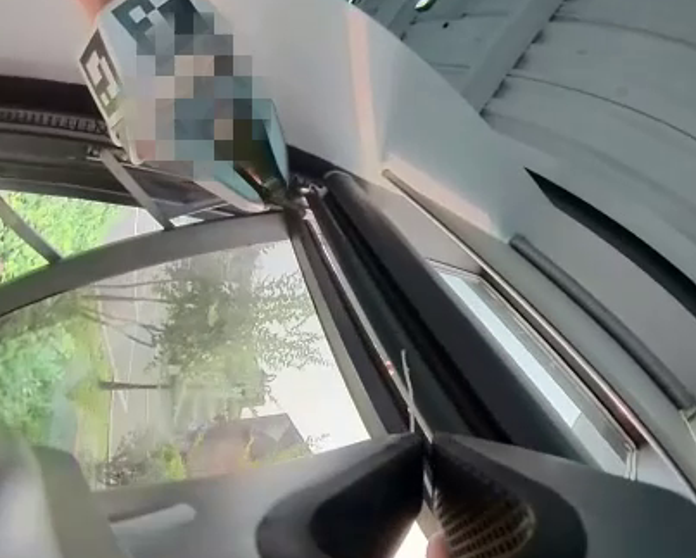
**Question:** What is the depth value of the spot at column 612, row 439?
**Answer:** About 38.8 cm.

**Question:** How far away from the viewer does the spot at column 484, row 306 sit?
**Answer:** About 77.6 cm.

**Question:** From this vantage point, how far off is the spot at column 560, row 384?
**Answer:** About 53.8 cm.

